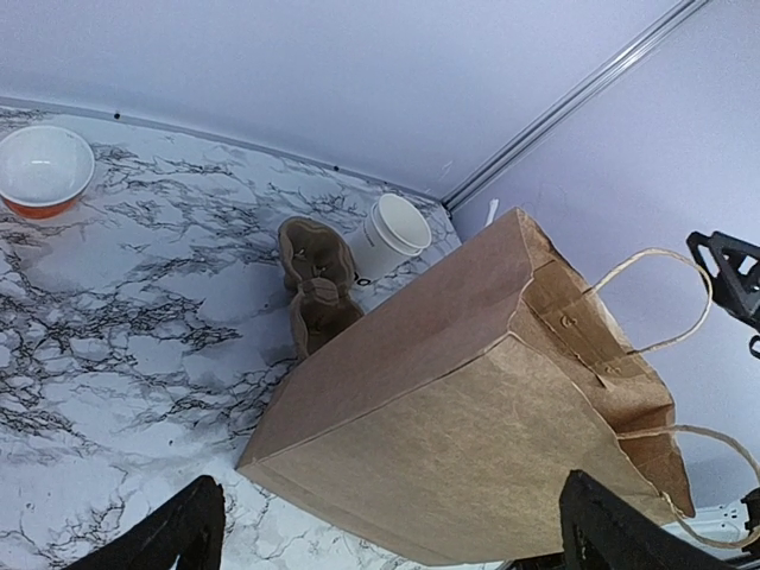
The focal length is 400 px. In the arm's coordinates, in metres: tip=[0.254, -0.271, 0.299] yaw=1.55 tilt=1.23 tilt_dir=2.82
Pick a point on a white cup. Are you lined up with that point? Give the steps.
White cup: at (394, 234)
Going straight down, the gripper lands at: (173, 527)
Offset right in the picture ≈ 0.146 m
Offset up in the picture ≈ 0.343 m
Picture right, in the arm's axes = (cos(yaw), sin(yaw)) = (cos(1.55), sin(1.55)) = (0.021, 1.000)
Picture up, in the arm's axes = (-sin(yaw), cos(yaw)) = (-1.000, 0.021)
Move = offset right × picture right + offset up × picture up = 0.146 × (0.021, 1.000) + 0.343 × (-1.000, 0.021) = (-0.340, 0.153) m
Target = tip + move = (0.254, -0.271) + (-0.340, 0.153) = (-0.086, -0.118) m
Distance to move = √((-0.340)² + 0.153²) = 0.373 m
Lined up (within 0.02 m)? 0.373 ≥ 0.02, so no
